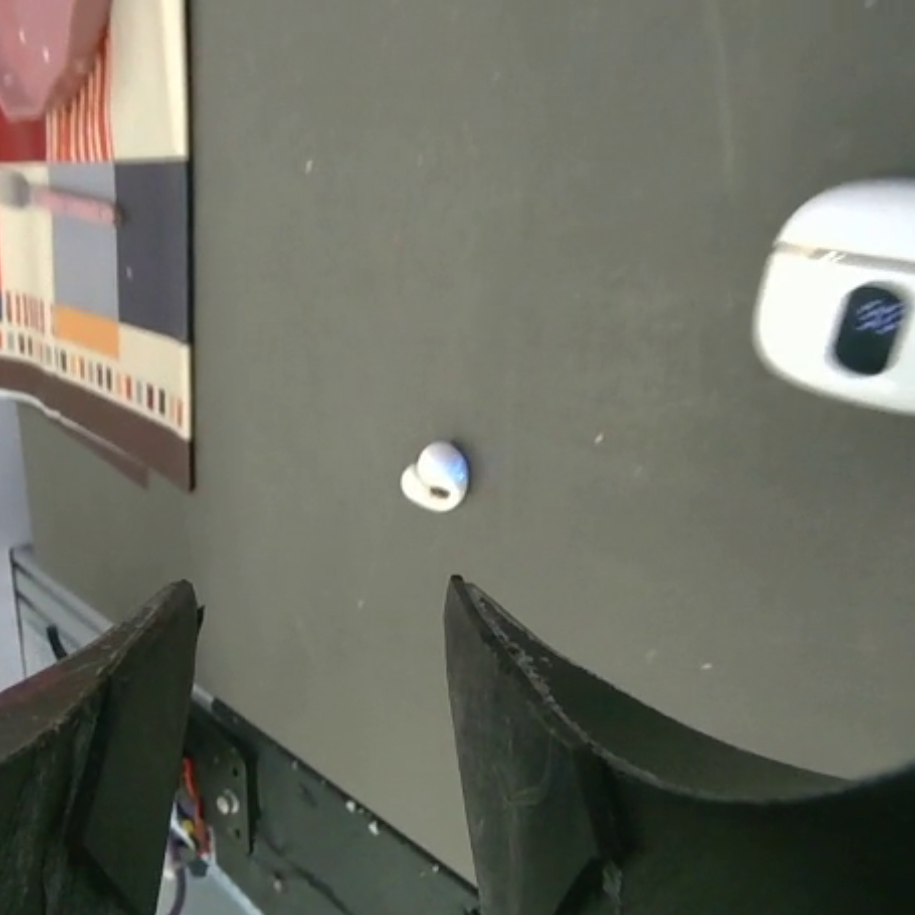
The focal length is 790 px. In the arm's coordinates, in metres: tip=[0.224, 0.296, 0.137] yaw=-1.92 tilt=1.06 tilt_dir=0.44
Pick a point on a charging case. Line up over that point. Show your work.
Charging case: at (871, 302)
Where the gripper would land: (667, 504)
Offset right in the picture ≈ 0.053 m
Offset up in the picture ≈ 0.056 m
Picture right, in the arm's axes = (cos(yaw), sin(yaw)) = (cos(-1.92), sin(-1.92)) = (-0.342, -0.940)
Picture up, in the arm's axes = (-sin(yaw), cos(yaw)) = (0.940, -0.342)
Move = offset right × picture right + offset up × picture up = 0.053 × (-0.342, -0.940) + 0.056 × (0.940, -0.342) = (0.035, -0.069) m
Target = tip + move = (0.224, 0.296) + (0.035, -0.069) = (0.259, 0.227) m
Length of the move = √(0.035² + (-0.069)²) = 0.077 m
Lined up already (within 0.02 m)? 0.077 ≥ 0.02, so no
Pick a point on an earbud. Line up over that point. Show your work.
Earbud: at (433, 483)
Where the gripper would land: (667, 504)
Offset right in the picture ≈ -0.082 m
Offset up in the picture ≈ -0.005 m, after correcting for the viewing angle (in raw pixels, the point is above the landing spot)
Picture right, in the arm's axes = (cos(yaw), sin(yaw)) = (cos(-1.92), sin(-1.92)) = (-0.342, -0.940)
Picture up, in the arm's axes = (-sin(yaw), cos(yaw)) = (0.940, -0.342)
Move = offset right × picture right + offset up × picture up = -0.082 × (-0.342, -0.940) + (-0.005) × (0.940, -0.342) = (0.023, 0.079) m
Target = tip + move = (0.224, 0.296) + (0.023, 0.079) = (0.247, 0.375) m
Length of the move = √(0.023² + 0.079²) = 0.082 m
Lined up already (within 0.02 m)? 0.082 ≥ 0.02, so no
